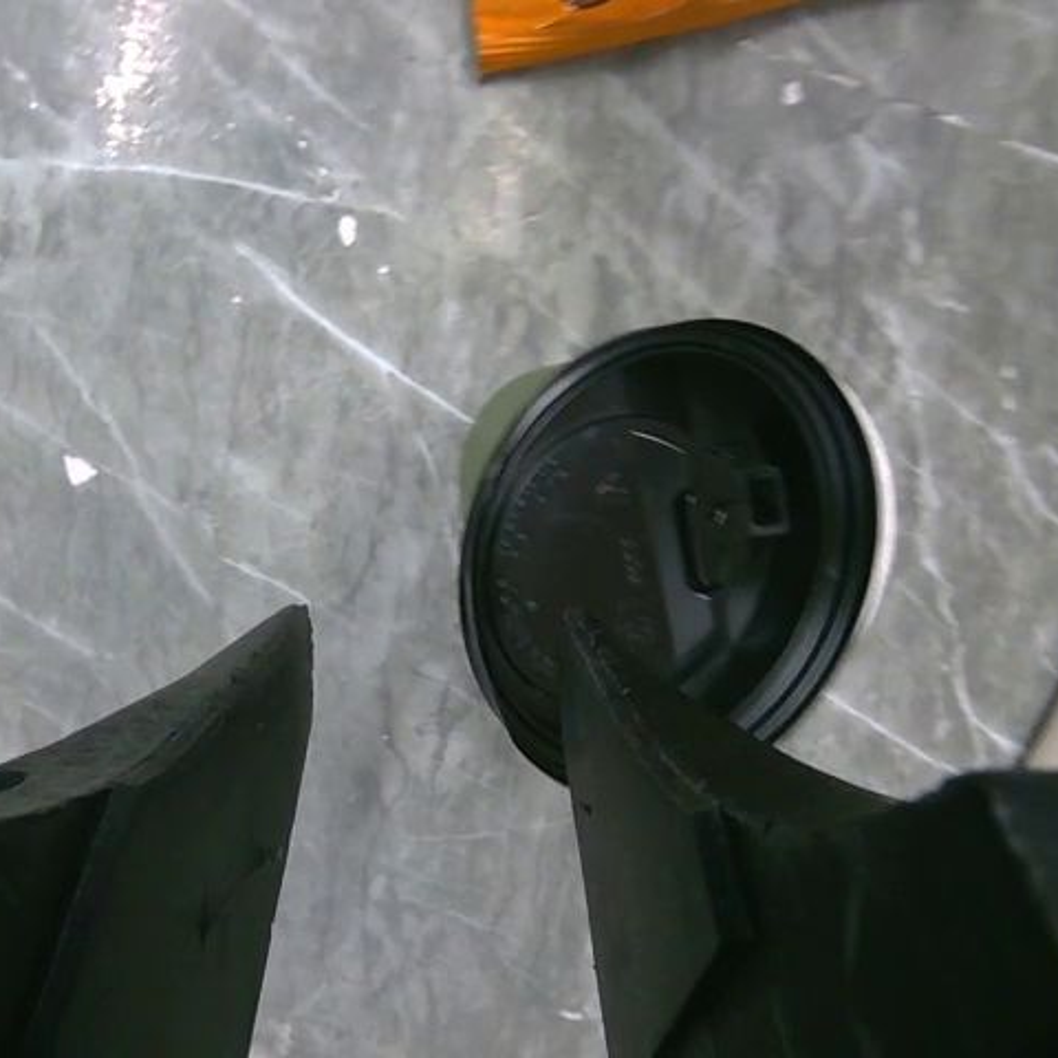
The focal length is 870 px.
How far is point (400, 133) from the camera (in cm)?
24.9
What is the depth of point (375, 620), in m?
0.280
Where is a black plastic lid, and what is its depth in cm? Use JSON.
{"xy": [679, 494], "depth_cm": 16.9}
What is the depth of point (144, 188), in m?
0.243
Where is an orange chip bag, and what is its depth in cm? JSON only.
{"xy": [519, 34], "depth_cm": 23.5}
